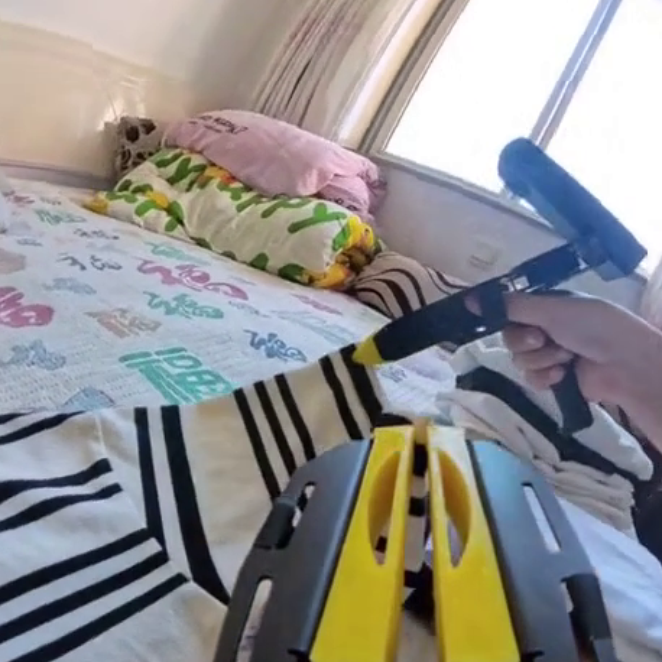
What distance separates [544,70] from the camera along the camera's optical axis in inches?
62.67

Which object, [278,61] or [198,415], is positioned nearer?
[198,415]

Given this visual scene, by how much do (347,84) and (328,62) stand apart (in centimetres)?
16.5

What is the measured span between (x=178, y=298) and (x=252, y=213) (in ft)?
2.432

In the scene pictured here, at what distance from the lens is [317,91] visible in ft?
6.060

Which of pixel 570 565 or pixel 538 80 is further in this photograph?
pixel 538 80

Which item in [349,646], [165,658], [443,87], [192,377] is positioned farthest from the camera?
[443,87]

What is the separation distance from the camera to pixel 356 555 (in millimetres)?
74

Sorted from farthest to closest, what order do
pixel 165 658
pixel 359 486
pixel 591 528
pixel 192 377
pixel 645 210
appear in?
1. pixel 645 210
2. pixel 192 377
3. pixel 591 528
4. pixel 165 658
5. pixel 359 486

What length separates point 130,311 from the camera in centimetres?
51.0

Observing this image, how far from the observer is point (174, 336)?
48.4cm

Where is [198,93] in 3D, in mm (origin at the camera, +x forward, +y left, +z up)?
(2016, 752, 1283)

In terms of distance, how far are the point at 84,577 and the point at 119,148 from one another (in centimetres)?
206.0

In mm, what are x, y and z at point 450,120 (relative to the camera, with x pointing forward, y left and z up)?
(1840, -526, 1056)

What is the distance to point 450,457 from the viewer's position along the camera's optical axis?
0.099m

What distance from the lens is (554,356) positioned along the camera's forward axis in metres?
0.245

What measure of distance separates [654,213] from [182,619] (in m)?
1.931

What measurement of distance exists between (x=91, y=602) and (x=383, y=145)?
2.139 meters

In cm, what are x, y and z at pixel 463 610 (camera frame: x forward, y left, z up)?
(5.7, -2.2, -4.9)

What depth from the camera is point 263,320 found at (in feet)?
2.191

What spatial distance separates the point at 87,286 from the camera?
54.6 centimetres

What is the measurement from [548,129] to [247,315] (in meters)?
1.665
